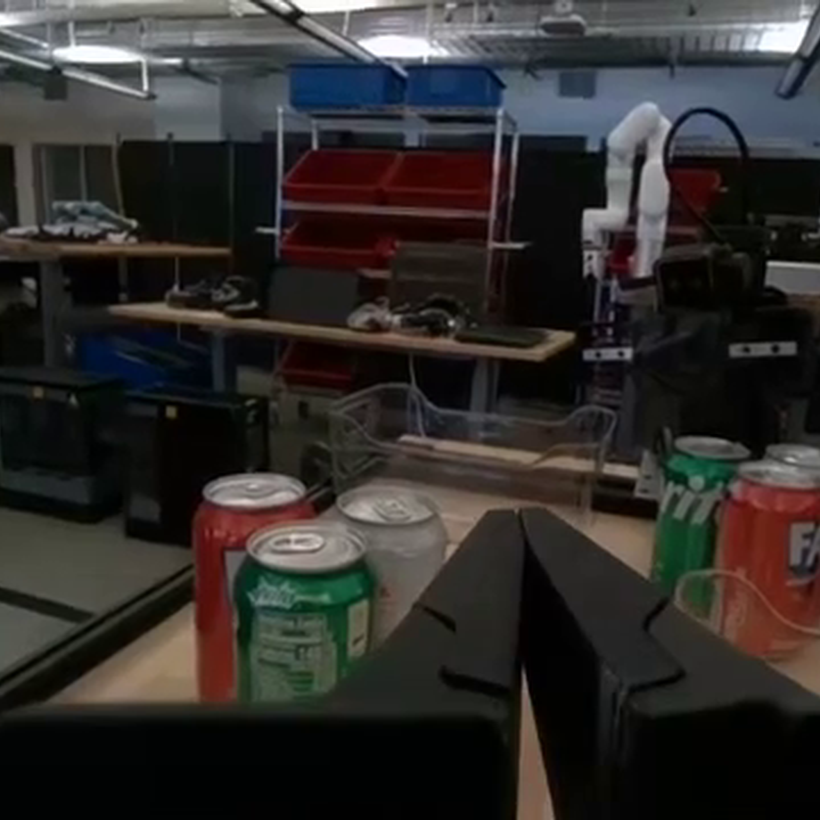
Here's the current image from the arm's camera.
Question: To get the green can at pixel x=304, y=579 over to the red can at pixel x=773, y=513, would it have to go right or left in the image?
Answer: right

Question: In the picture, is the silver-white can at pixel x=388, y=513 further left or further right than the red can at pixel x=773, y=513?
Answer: left

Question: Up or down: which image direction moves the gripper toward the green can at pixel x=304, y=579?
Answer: down

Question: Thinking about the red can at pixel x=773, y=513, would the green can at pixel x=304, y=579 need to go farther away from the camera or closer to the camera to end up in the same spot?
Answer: farther

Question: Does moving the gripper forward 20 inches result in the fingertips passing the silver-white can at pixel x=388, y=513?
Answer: Yep.

